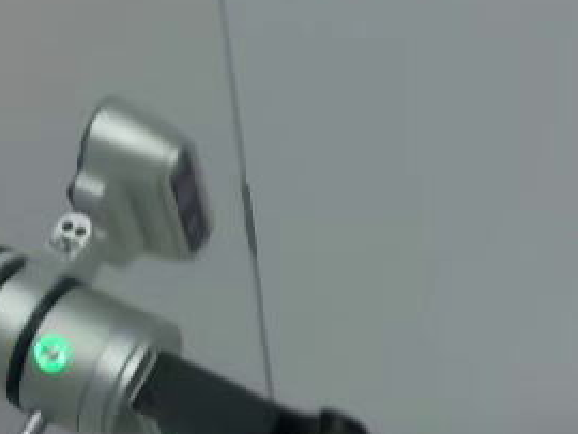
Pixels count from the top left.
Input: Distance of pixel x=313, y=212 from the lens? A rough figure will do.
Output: 81 cm
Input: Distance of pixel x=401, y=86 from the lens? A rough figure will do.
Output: 81 cm
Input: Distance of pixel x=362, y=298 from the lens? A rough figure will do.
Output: 82 cm
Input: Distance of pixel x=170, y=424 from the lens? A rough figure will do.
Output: 51 cm
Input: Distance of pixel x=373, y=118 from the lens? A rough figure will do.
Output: 81 cm
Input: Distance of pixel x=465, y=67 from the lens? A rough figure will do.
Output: 82 cm
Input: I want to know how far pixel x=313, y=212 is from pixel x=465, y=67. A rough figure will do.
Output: 13 cm
